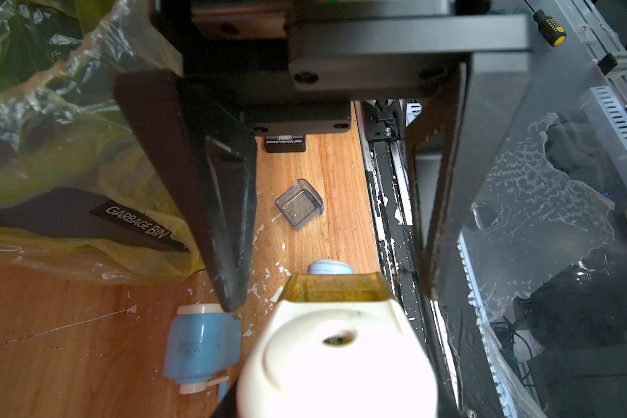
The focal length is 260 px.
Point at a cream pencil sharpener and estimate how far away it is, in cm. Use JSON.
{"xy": [335, 372], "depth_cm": 5.7}
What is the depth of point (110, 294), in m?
0.354
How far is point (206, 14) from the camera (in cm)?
6.8
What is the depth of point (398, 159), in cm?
43.7
